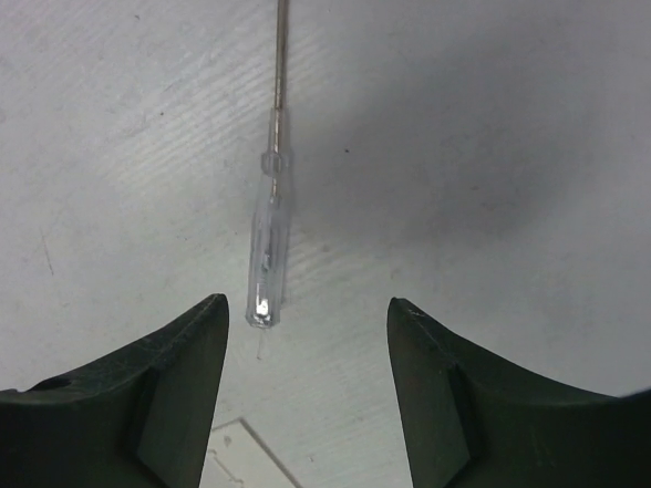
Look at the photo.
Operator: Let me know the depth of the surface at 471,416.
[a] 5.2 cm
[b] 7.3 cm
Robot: [b] 7.3 cm
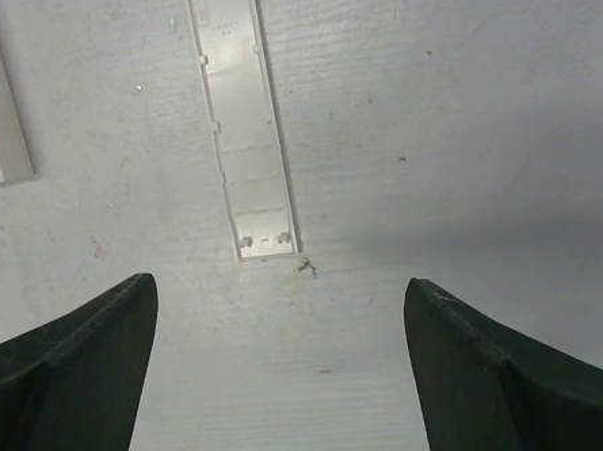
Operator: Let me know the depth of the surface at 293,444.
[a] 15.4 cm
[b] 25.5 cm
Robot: [b] 25.5 cm
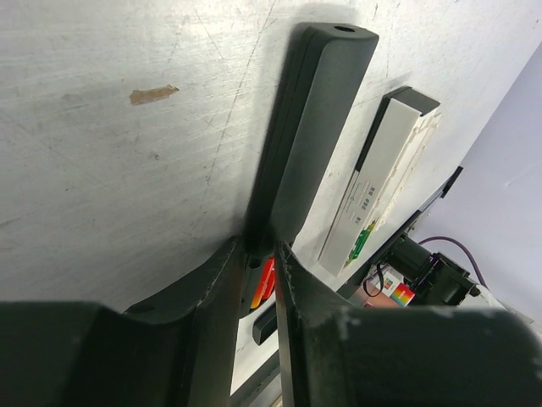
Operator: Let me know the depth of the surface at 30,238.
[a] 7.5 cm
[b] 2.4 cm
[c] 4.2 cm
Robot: [a] 7.5 cm
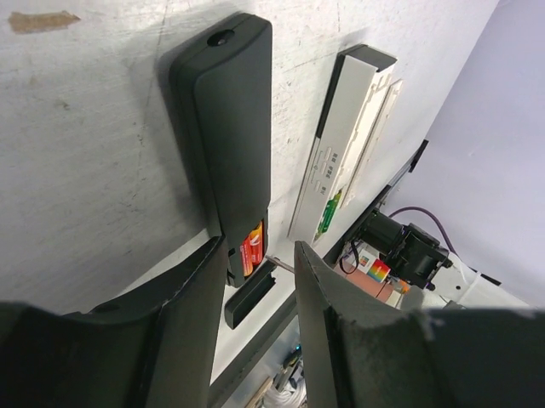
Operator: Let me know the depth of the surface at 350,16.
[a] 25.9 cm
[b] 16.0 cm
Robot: [b] 16.0 cm
